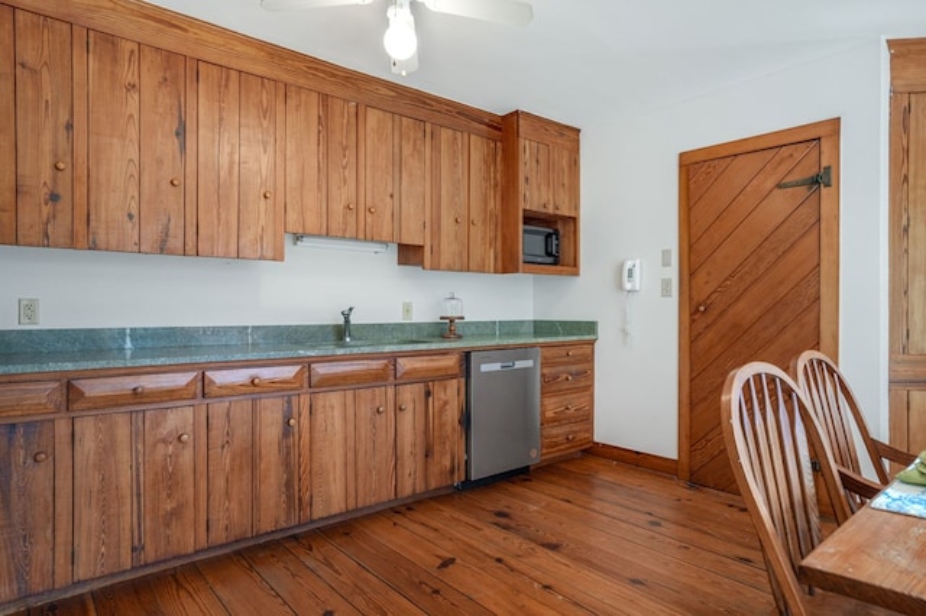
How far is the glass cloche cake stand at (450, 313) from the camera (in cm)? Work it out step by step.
Endpoints: (452, 293), (452, 338)
True span ≈ 32.9 cm
Apparent span = 338 - 293 = 45 px
Focal length ≈ 530 px
Depth = focal length × true span / apparent span = 530 × 32.9 / 45 = 387.5 cm
